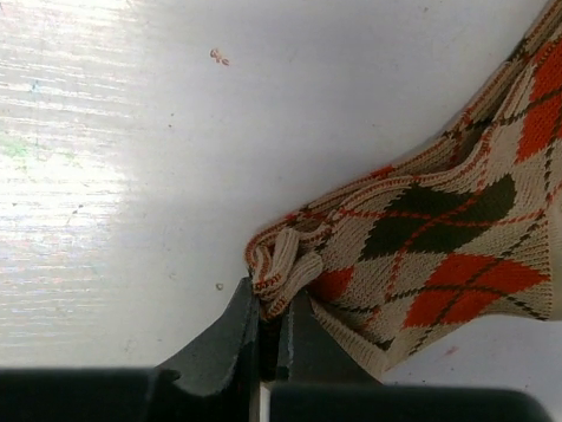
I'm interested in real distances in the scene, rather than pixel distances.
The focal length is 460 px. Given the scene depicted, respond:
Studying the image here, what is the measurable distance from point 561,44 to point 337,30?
70 mm

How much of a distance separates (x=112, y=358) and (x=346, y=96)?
123 mm

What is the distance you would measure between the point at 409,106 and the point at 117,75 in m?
0.09

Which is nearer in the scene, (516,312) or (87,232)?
(87,232)

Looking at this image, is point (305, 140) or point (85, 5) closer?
point (85, 5)

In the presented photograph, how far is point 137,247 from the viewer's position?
0.15 metres

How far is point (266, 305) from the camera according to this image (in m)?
0.12

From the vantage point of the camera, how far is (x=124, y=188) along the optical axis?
14.5 cm

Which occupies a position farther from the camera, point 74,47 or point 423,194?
point 423,194

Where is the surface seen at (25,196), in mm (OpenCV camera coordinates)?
(-77, -4, 142)

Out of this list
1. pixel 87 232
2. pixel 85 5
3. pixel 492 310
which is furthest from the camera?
pixel 492 310

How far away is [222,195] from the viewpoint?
15.1 centimetres

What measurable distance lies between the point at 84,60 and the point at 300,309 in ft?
0.30

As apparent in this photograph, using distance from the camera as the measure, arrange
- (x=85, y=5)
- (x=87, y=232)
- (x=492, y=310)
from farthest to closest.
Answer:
1. (x=492, y=310)
2. (x=87, y=232)
3. (x=85, y=5)

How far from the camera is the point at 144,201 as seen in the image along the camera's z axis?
0.15m

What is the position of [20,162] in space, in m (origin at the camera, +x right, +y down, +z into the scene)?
(-0.076, -0.014, 0.138)

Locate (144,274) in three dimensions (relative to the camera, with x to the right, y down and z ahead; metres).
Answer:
(-0.046, 0.022, 0.157)

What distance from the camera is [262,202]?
15.4cm

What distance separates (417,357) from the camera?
0.19 meters

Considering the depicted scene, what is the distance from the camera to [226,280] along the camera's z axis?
0.534 ft

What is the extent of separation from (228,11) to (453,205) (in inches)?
3.65

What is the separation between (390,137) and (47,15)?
0.10m

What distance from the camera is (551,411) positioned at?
218mm
